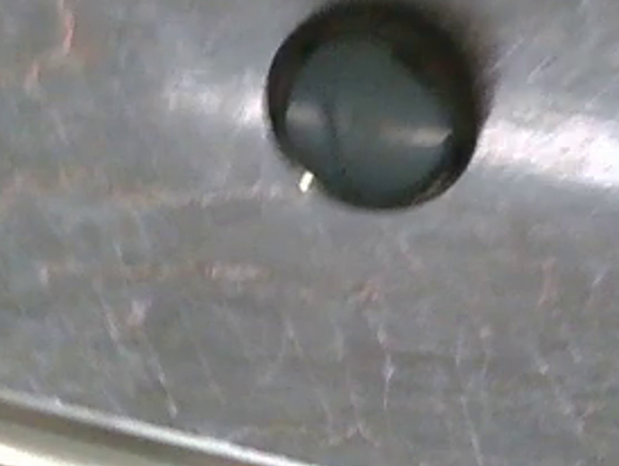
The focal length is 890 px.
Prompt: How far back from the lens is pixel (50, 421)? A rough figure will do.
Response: ~31 cm

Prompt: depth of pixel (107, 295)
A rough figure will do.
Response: ~27 cm

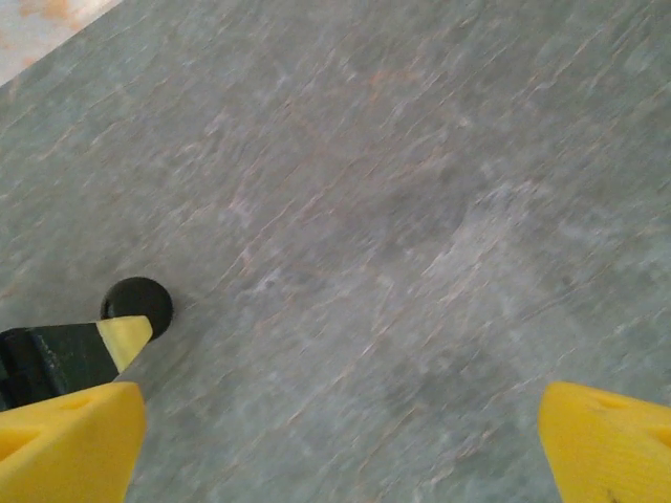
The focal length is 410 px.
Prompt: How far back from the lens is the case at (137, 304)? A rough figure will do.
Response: ~30 cm

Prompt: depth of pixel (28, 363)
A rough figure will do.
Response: ~23 cm

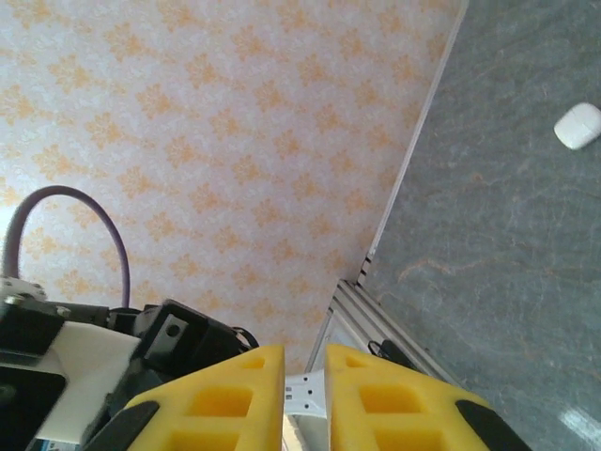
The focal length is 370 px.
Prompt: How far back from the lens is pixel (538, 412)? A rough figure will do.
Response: ~41 cm

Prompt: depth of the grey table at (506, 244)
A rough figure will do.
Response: ~49 cm

